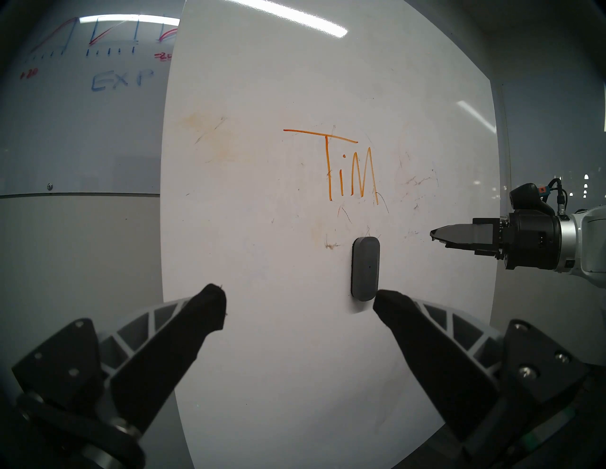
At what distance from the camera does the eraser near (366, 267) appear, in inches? About 17.1 inches.
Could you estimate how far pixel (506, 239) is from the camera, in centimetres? About 24.7 centimetres.
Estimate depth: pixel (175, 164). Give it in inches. About 11.0 inches.
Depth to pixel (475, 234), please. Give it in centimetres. About 26.5 centimetres.
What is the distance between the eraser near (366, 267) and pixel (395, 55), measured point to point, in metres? About 0.501 metres.
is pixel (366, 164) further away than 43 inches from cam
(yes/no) No.
